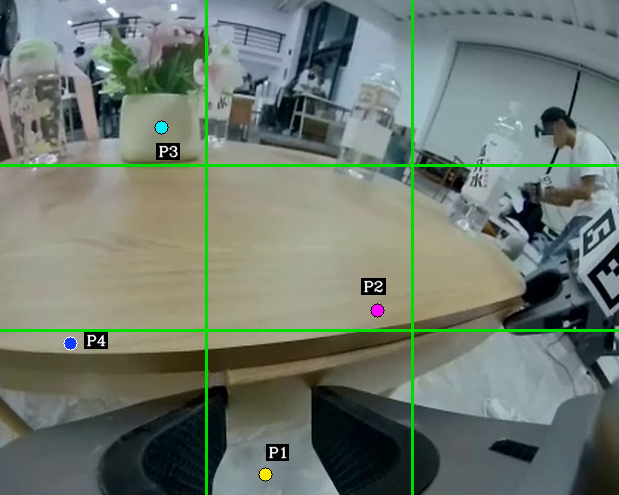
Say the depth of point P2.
Point P2 lies at roughly 3.6 inches from the camera.
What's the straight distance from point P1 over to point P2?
Point P1 and point P2 are 17.9 inches apart.
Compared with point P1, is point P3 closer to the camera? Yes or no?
Yes.
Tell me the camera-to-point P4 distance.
Looking through the camera, point P4 is about 1.4 inches away.
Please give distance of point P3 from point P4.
Taking depth into account, point P3 and point P4 are 9.1 inches apart.
